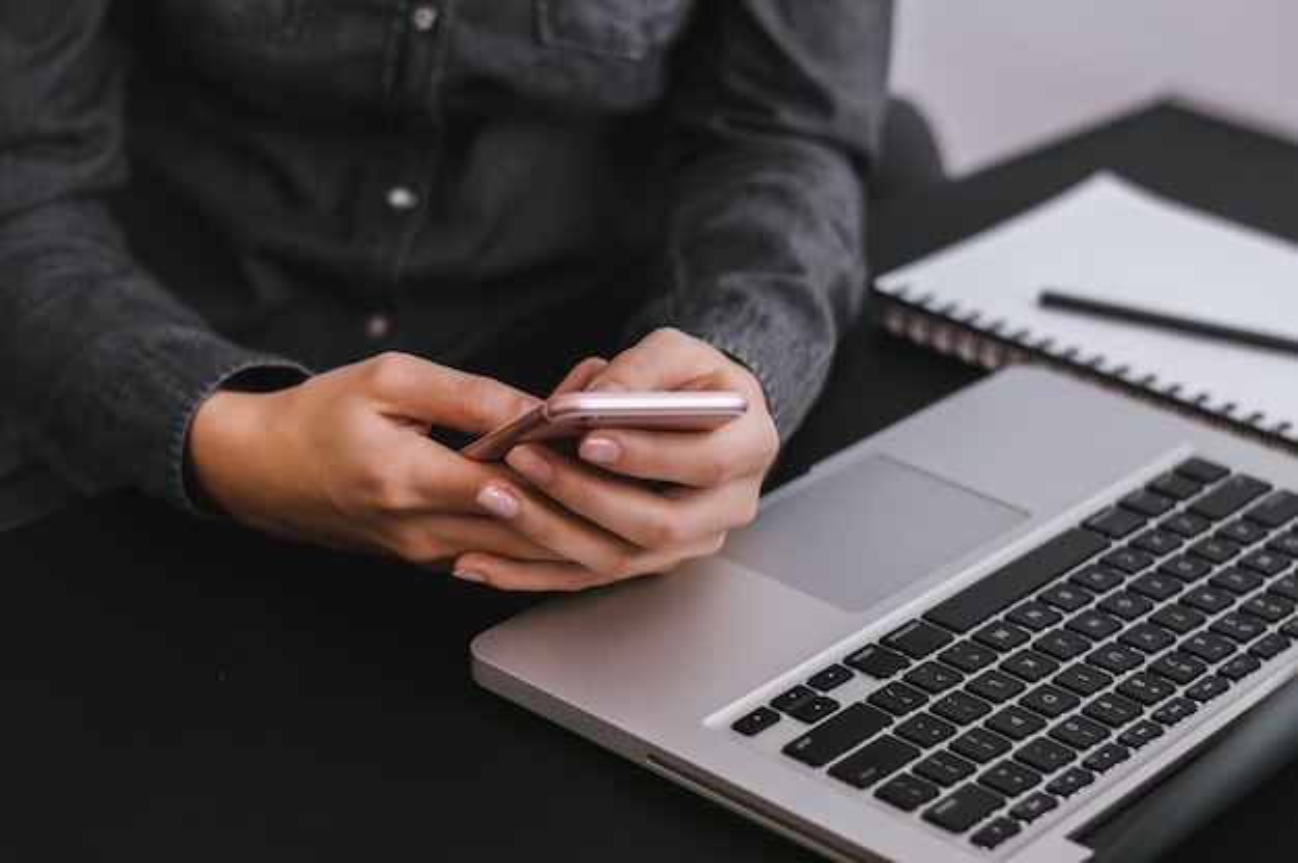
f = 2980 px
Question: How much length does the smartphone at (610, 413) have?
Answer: approx. 0.4 ft

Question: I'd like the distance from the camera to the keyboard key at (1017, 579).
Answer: approx. 4.4 ft

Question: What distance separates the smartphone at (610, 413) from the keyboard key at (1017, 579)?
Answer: approx. 0.7 ft

